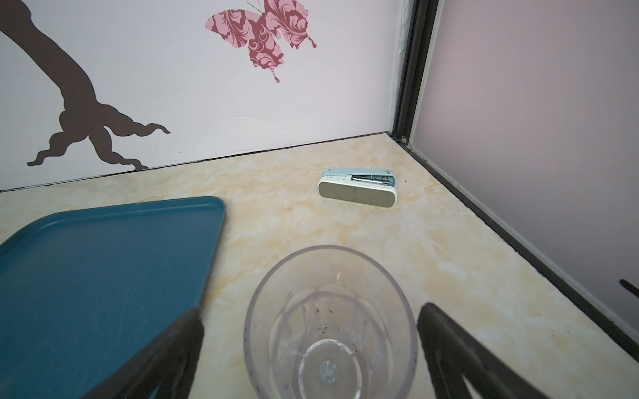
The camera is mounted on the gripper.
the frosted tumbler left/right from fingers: Right 1.6 cm
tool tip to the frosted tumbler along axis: 6.0 cm
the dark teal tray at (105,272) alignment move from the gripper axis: Left 23.4 cm; down 9.9 cm
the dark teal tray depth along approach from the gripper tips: 12.3 cm
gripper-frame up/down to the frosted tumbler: Down 9.8 cm
